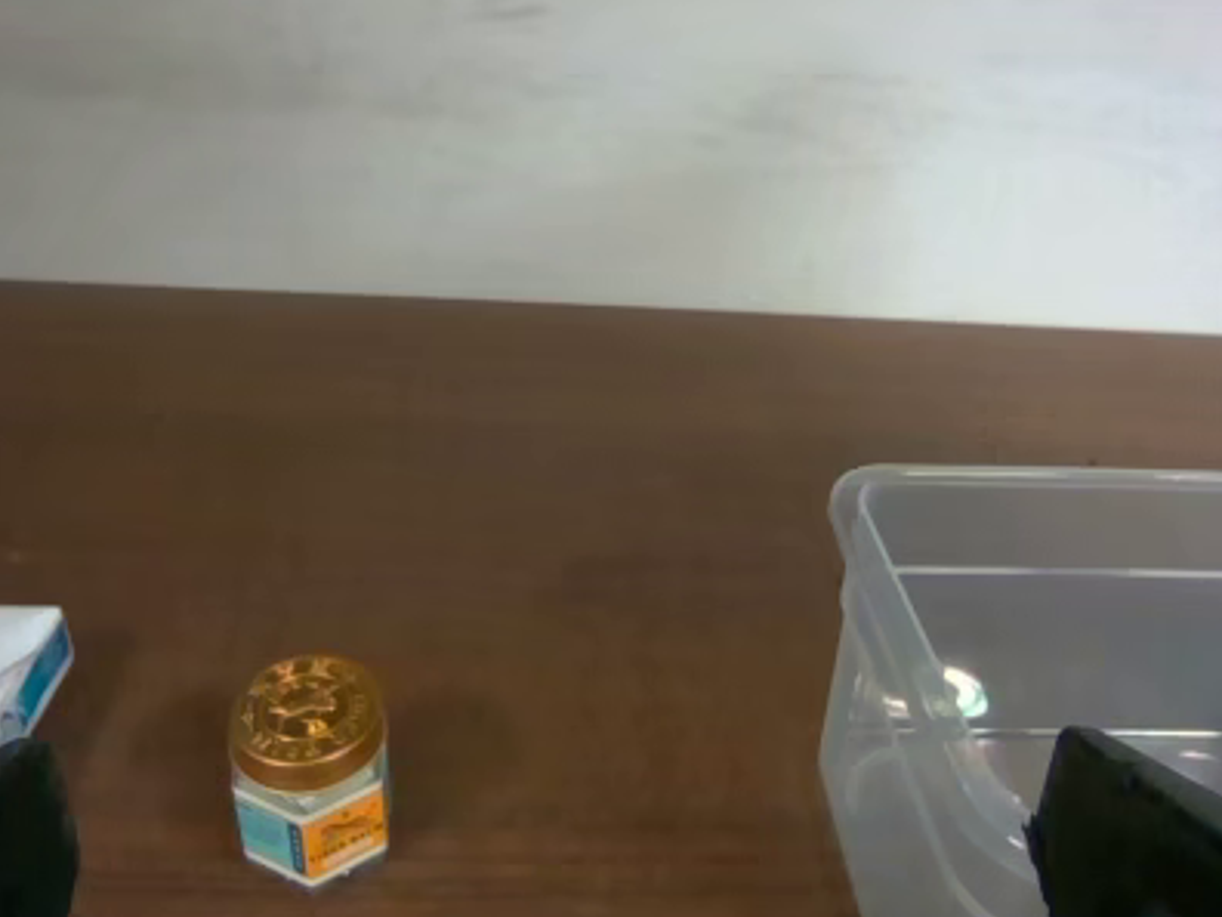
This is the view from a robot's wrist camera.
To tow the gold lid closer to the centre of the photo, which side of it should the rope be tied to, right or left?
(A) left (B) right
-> B
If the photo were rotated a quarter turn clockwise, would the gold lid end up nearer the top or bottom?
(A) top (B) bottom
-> A
